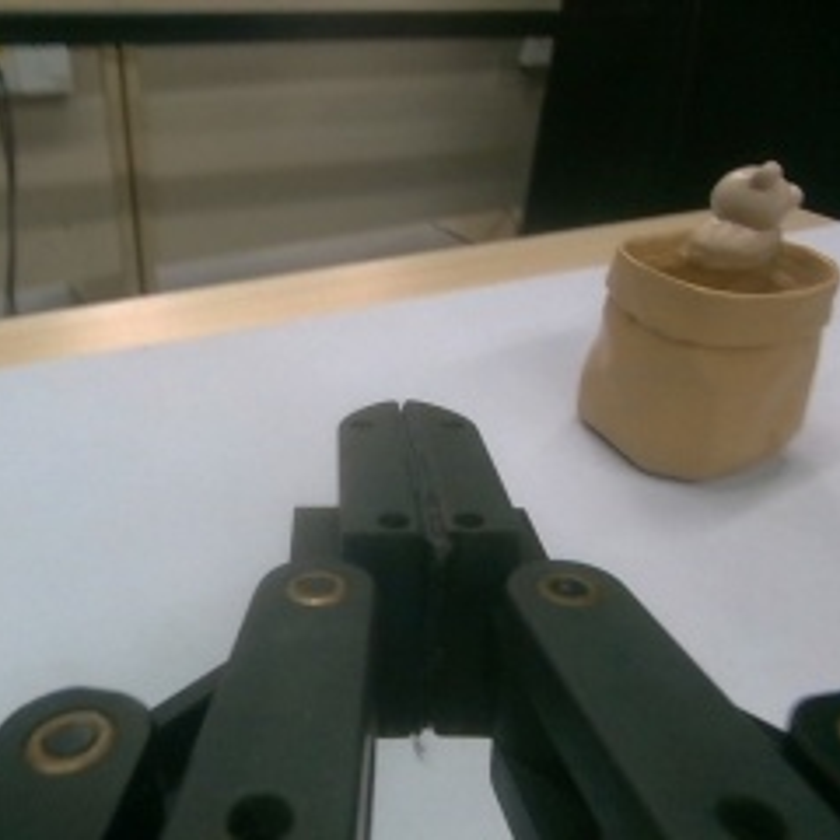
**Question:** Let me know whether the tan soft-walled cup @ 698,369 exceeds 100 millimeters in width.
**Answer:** No

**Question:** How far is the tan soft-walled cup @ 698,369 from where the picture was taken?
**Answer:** Around 25.9 centimeters

